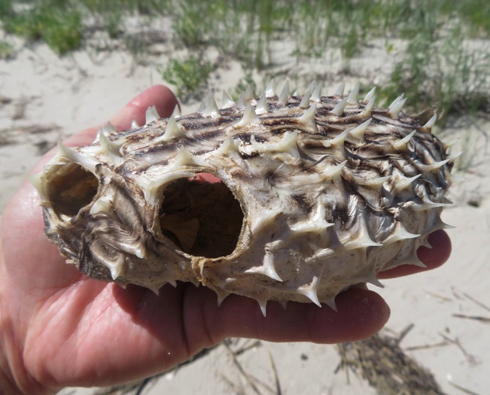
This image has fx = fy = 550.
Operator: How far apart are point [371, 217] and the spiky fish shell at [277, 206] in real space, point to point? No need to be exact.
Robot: 3 cm
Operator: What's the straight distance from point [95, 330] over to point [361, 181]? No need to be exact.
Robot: 13 cm
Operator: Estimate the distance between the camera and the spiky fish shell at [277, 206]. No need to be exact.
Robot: 18 cm
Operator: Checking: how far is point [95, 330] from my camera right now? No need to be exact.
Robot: 24 cm
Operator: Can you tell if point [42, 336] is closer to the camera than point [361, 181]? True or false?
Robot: false
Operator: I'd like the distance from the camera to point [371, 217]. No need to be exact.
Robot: 19 cm
